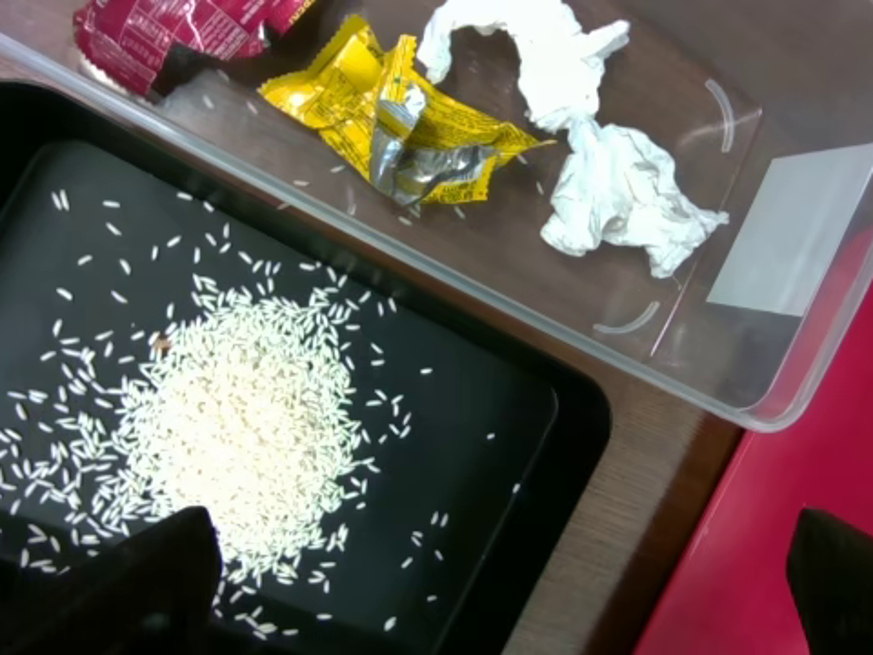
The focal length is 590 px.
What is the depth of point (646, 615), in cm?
32.7
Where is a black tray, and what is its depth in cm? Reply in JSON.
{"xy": [20, 144], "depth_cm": 22.0}
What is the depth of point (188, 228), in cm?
24.3
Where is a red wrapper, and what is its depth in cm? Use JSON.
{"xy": [130, 30], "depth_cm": 21.4}
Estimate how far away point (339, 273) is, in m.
0.26
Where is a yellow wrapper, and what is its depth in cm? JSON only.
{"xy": [424, 144], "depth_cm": 24.2}
